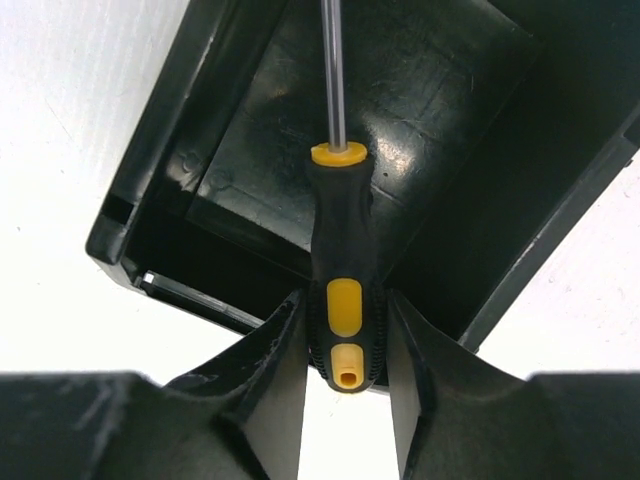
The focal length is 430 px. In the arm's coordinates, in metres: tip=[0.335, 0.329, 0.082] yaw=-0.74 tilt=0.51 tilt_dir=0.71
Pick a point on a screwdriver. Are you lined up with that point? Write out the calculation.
Screwdriver: pixel (341, 234)
Going straight down, the gripper lands at: (348, 295)
Error right in the picture ≈ -0.003 m
Error up in the picture ≈ 0.027 m
Picture right, in the arm's axes = (cos(yaw), sin(yaw)) = (cos(-0.74), sin(-0.74)) = (0.738, -0.674)
Picture up, in the arm's axes = (-sin(yaw), cos(yaw)) = (0.674, 0.738)
Move = error right * picture right + error up * picture up = -0.003 * (0.738, -0.674) + 0.027 * (0.674, 0.738) = (0.016, 0.022) m
New position = tip + move = (0.335, 0.329) + (0.016, 0.022) = (0.351, 0.351) m
Distance to move = sqrt(0.016^2 + 0.022^2) = 0.027 m
Lined up (within 0.02 m)? 0.027 >= 0.02, so no
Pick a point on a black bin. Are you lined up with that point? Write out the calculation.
Black bin: pixel (568, 149)
Going straight down, the gripper lands at: (348, 295)
Error right in the picture ≈ 0.067 m
Error up in the picture ≈ 0.050 m
Picture right, in the arm's axes = (cos(yaw), sin(yaw)) = (cos(-0.74), sin(-0.74)) = (0.738, -0.674)
Picture up, in the arm's axes = (-sin(yaw), cos(yaw)) = (0.674, 0.738)
Move = error right * picture right + error up * picture up = 0.067 * (0.738, -0.674) + 0.050 * (0.674, 0.738) = (0.083, -0.008) m
New position = tip + move = (0.335, 0.329) + (0.083, -0.008) = (0.418, 0.321) m
Distance to move = sqrt(0.083^2 + (-0.008)^2) = 0.083 m
Lined up (within 0.02 m)? 0.083 >= 0.02, so no
